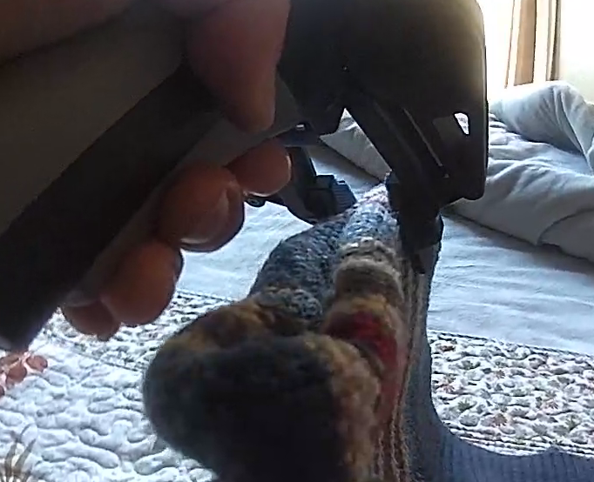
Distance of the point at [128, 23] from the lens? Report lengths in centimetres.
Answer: 9.6 cm.
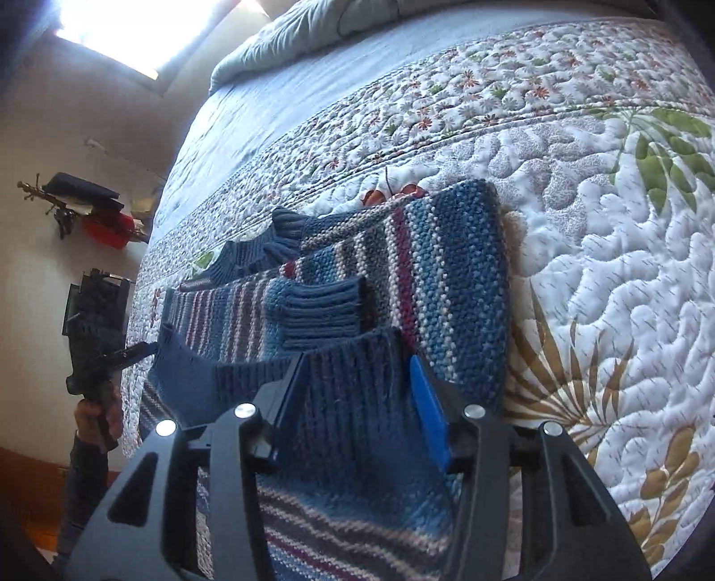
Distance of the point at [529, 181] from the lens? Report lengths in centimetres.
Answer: 12.2 cm.
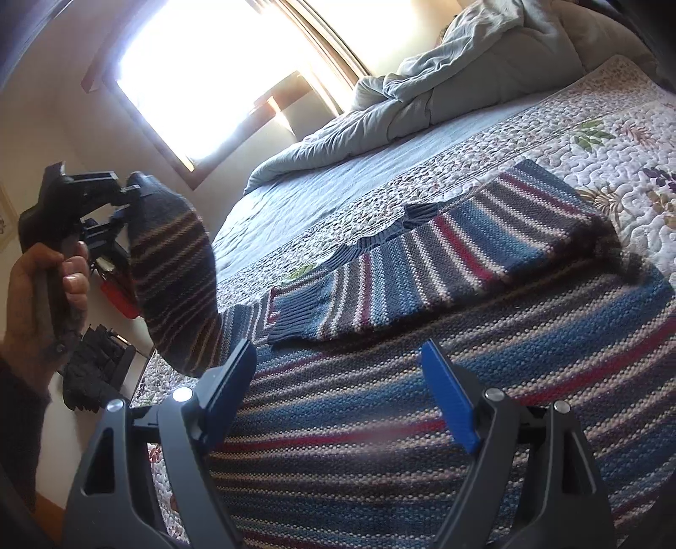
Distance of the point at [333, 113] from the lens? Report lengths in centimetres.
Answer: 137.7 cm.
